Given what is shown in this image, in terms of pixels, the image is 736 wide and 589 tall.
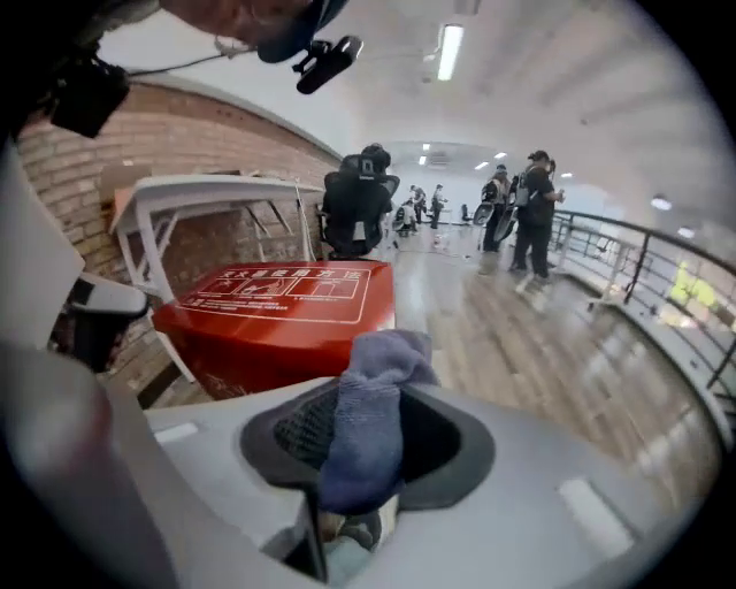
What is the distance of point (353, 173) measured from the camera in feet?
3.25

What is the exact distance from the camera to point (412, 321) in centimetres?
104.8

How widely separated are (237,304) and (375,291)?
0.521 ft

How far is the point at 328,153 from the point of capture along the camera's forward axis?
1928 millimetres

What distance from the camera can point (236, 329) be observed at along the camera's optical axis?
0.14m

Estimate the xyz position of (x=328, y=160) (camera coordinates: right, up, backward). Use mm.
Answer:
(-545, 1794, -1974)

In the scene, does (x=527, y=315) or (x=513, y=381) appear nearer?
(x=513, y=381)

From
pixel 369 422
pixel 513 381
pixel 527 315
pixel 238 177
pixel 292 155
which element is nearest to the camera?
pixel 369 422

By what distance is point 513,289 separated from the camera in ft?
4.76

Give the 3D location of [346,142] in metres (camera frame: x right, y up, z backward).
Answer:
(-0.333, 2.291, -2.123)

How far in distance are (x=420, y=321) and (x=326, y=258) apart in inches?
60.75

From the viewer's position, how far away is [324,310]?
0.16m

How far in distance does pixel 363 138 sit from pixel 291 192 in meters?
3.39

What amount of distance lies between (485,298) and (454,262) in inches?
39.55

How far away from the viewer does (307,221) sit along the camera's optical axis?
68.71 inches

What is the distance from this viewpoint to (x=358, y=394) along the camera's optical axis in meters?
0.09

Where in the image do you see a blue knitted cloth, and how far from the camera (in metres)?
[366, 431], 0.080 metres

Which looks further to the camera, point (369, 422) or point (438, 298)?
point (438, 298)
